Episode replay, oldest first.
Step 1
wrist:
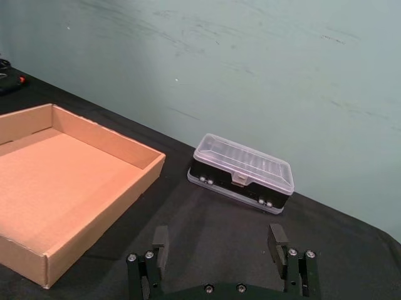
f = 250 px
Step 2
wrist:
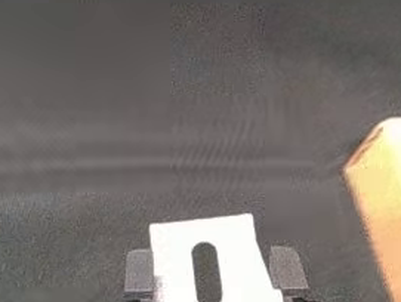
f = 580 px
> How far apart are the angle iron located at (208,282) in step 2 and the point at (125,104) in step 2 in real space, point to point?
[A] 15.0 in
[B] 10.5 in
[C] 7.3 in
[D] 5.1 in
[D]
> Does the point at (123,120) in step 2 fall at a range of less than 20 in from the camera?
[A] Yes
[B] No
[A]
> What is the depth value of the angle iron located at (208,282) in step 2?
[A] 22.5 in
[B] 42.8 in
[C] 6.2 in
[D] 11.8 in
[C]
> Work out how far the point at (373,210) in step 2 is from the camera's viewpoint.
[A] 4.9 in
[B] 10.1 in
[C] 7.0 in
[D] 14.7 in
[B]
